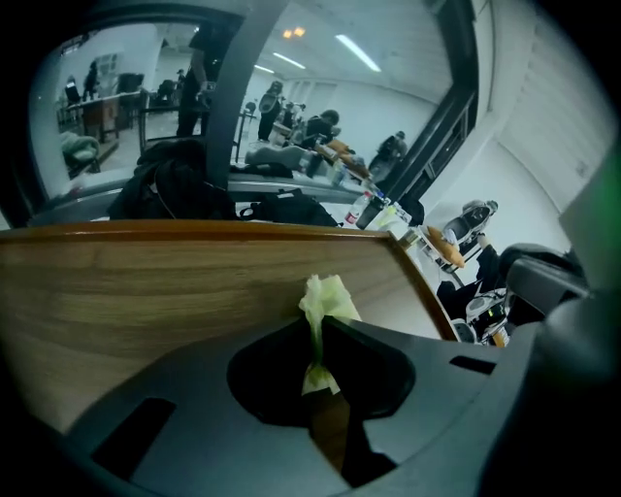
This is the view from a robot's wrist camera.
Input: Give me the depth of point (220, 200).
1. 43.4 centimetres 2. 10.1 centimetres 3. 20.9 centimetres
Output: 1
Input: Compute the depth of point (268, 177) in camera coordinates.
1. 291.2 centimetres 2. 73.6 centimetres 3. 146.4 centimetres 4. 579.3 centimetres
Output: 2
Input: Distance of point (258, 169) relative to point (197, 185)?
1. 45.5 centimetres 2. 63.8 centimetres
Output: 1
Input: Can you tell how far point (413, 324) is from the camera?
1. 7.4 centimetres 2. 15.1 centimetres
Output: 2
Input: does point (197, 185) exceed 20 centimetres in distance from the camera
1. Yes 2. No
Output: 1
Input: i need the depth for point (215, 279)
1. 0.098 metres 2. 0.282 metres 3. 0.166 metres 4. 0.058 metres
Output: 1
